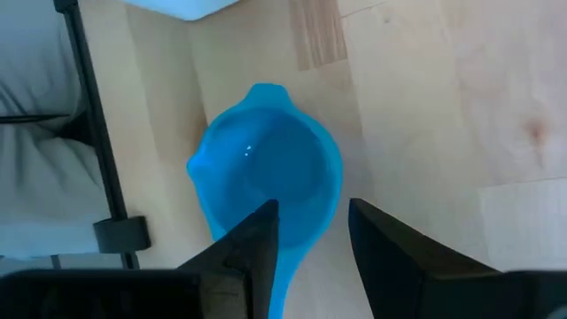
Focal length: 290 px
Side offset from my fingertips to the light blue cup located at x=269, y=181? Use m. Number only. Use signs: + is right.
-0.020
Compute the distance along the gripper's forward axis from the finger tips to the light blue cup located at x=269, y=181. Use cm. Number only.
6.6
